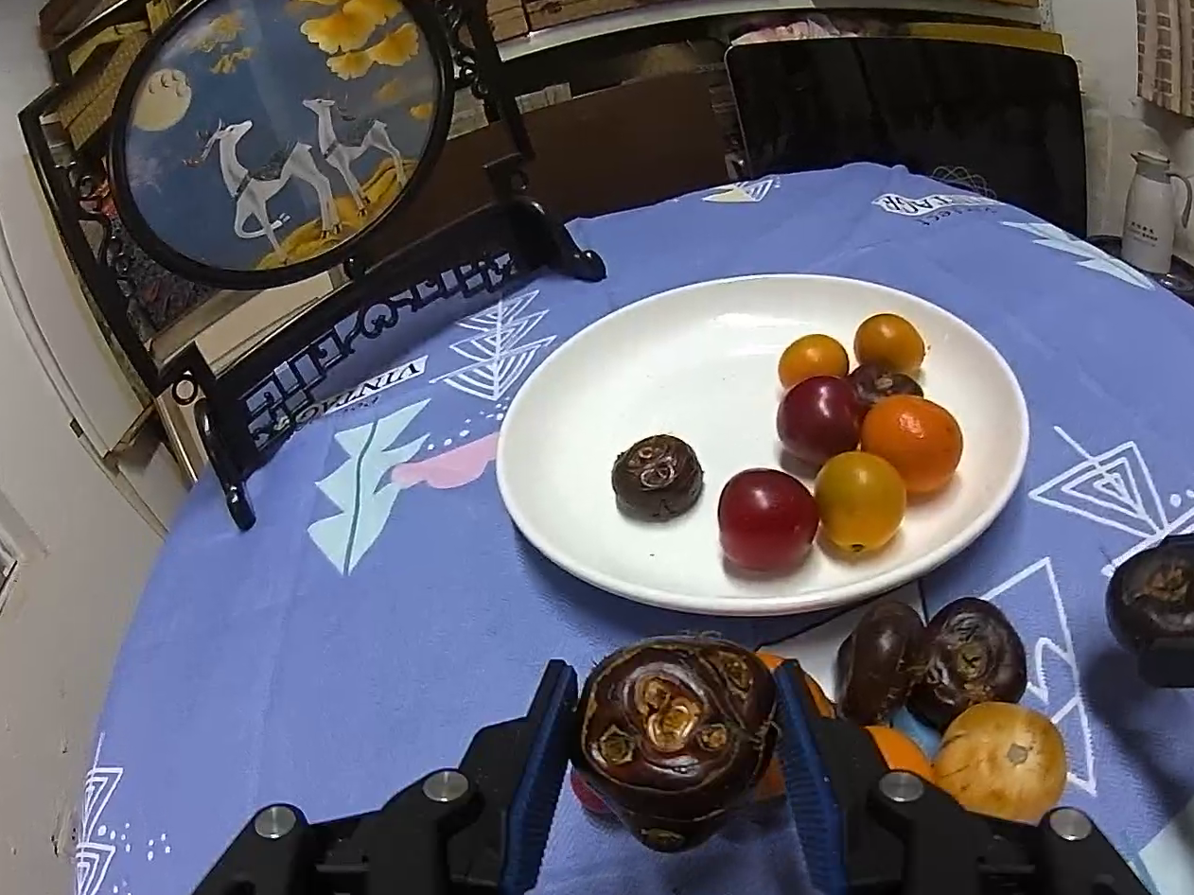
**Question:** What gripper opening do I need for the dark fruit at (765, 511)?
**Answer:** 3.7 cm

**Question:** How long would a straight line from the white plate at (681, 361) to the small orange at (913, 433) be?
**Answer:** 16.9 cm

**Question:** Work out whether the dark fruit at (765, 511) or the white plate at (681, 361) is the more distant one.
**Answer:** the white plate

